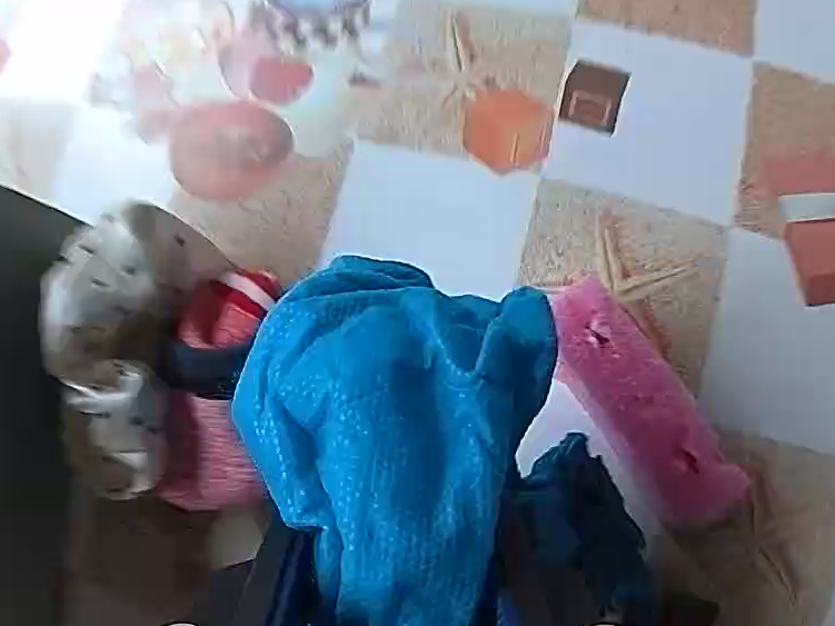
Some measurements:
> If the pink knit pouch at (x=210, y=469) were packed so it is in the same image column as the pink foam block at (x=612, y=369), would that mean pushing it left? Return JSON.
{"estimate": "no"}
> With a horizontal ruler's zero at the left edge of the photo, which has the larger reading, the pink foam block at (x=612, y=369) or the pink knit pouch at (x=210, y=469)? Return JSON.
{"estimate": "the pink foam block"}
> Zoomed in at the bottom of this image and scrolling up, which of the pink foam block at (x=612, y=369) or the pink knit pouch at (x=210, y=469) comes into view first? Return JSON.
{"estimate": "the pink knit pouch"}
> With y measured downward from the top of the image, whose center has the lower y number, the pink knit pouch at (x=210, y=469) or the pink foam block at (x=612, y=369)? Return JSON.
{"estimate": "the pink foam block"}
